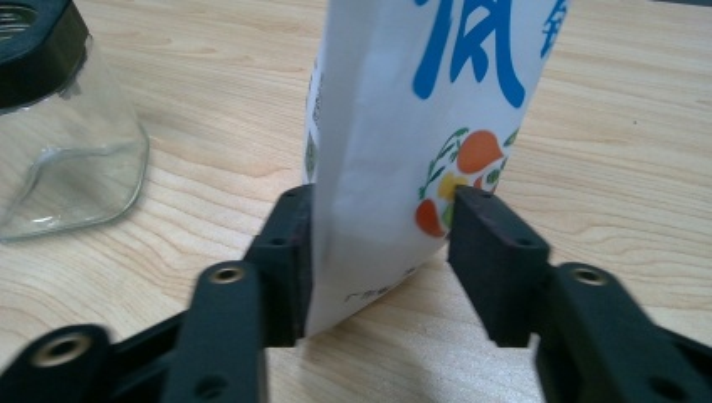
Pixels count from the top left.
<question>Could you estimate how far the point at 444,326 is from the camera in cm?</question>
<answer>13.6</answer>
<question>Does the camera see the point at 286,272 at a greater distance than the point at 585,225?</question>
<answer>No</answer>
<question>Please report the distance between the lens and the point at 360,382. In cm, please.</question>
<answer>12.4</answer>
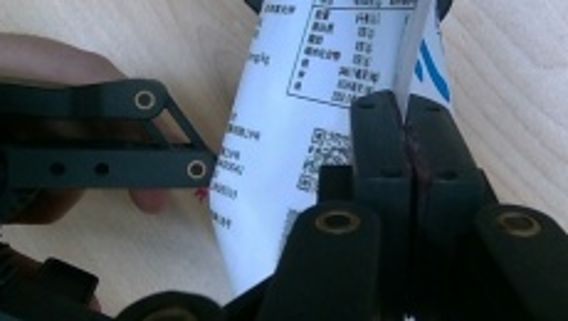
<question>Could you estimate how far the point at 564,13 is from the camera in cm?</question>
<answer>23.5</answer>
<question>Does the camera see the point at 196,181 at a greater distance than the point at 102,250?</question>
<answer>No</answer>
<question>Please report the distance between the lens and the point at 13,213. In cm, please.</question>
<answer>15.2</answer>
